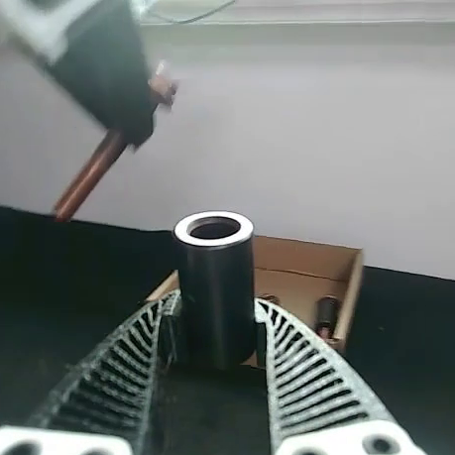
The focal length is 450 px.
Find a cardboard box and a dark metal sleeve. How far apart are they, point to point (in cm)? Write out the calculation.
Cardboard box: pixel (299, 272), depth ≈ 48.6 cm
Dark metal sleeve: pixel (216, 270), depth ≈ 11.2 cm
Gap in the image plane ≈ 8.4 cm
Depth gap = 48.6 − 11.2 = 37.4 cm
Total distance = √(gap in the image plane² + depth gap²) = √(8.4² + 37.4²) = 38.3 cm
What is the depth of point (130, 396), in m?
0.092
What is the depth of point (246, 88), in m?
0.478
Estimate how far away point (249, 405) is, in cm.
31.7
